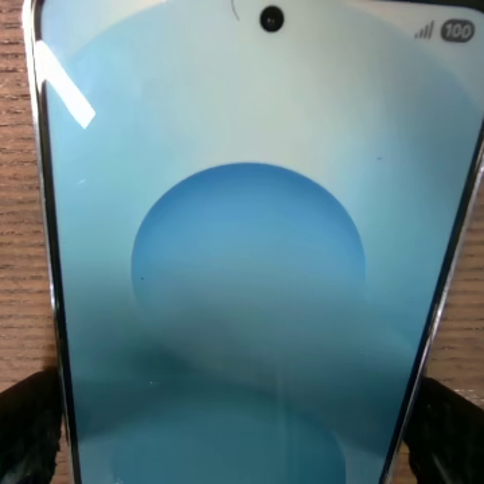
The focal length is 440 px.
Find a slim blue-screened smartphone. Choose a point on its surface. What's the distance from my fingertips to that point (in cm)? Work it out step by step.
Where the fingertips would meet: at (234, 397), depth ≈ 9.5 cm
Slim blue-screened smartphone: at (266, 128), depth ≈ 6.4 cm
Ahead = object depth - fingertip depth = 6.4 - 9.5 = -3.1 cm
Right of the fingertips ≈ 0.5 cm
Down from the fingertips ≈ -5.1 cm
Straight-line distance = √(ahead² + right² + down²) = √((-3.1)² + 0.5² + (-5.1)²) = 6.0 cm
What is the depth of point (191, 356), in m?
0.078
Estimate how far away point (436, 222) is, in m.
0.071
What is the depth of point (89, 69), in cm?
6.1
